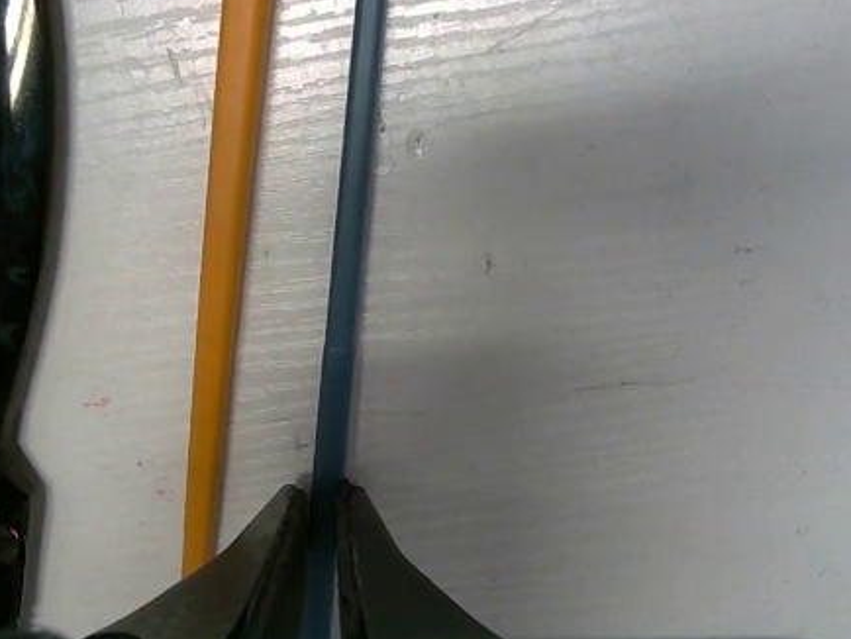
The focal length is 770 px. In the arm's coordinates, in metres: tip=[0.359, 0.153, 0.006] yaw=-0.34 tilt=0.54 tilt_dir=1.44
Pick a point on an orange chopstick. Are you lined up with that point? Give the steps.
Orange chopstick: at (248, 4)
Where the gripper would land: (322, 504)
Error right in the picture ≈ -0.010 m
Error up in the picture ≈ 0.086 m
Picture right, in the arm's axes = (cos(yaw), sin(yaw)) = (cos(-0.34), sin(-0.34)) = (0.943, -0.333)
Picture up, in the arm's axes = (-sin(yaw), cos(yaw)) = (0.333, 0.943)
Move = error right × picture right + error up × picture up = -0.010 × (0.943, -0.333) + 0.086 × (0.333, 0.943) = (0.019, 0.084) m
Target = tip + move = (0.359, 0.153) + (0.019, 0.084) = (0.378, 0.237) m
Distance to move = √(0.019² + 0.084²) = 0.086 m
Lined up (within 0.02 m)? 0.086 ≥ 0.02, so no
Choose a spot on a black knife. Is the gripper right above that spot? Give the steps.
Black knife: at (4, 196)
Where the gripper would land: (322, 504)
Error right in the picture ≈ -0.052 m
Error up in the picture ≈ 0.057 m
Picture right, in the arm's axes = (cos(yaw), sin(yaw)) = (cos(-0.34), sin(-0.34)) = (0.943, -0.333)
Picture up, in the arm's axes = (-sin(yaw), cos(yaw)) = (0.333, 0.943)
Move = error right × picture right + error up × picture up = -0.052 × (0.943, -0.333) + 0.057 × (0.333, 0.943) = (-0.030, 0.071) m
Target = tip + move = (0.359, 0.153) + (-0.030, 0.071) = (0.329, 0.224) m
Distance to move = √((-0.030)² + 0.071²) = 0.077 m
Lined up (within 0.02 m)? 0.077 ≥ 0.02, so no
